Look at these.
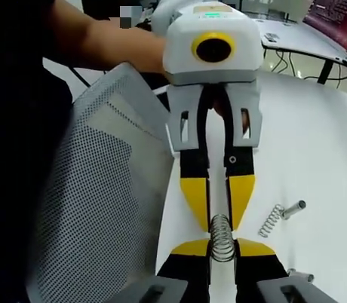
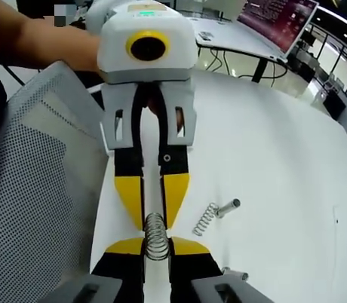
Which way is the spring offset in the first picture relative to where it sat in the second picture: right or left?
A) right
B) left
A) right

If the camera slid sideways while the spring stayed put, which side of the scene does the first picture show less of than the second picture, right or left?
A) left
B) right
B) right

